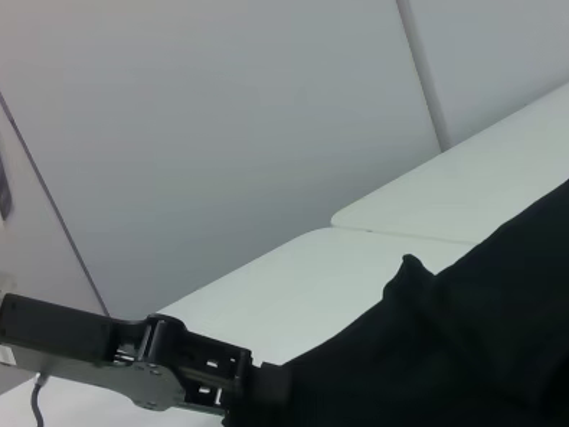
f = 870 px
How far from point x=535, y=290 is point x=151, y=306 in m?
0.451 m
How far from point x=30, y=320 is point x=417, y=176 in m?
0.519 m
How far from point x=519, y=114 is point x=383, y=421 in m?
0.568 m
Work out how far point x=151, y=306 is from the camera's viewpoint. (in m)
0.870 m
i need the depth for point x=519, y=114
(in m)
0.931 m
